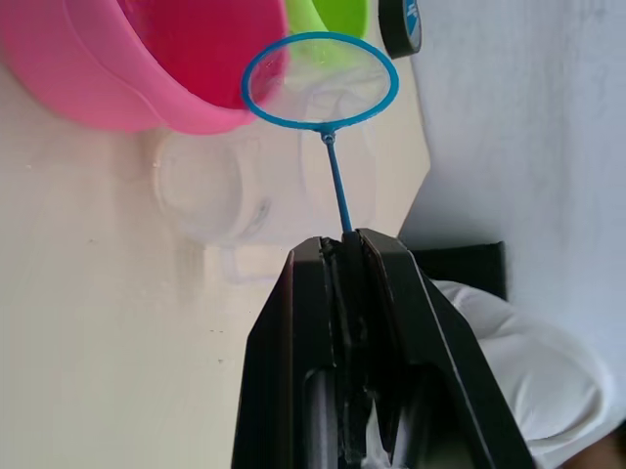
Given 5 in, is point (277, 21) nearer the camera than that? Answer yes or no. no
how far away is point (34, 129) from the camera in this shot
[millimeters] 169 mm or so.
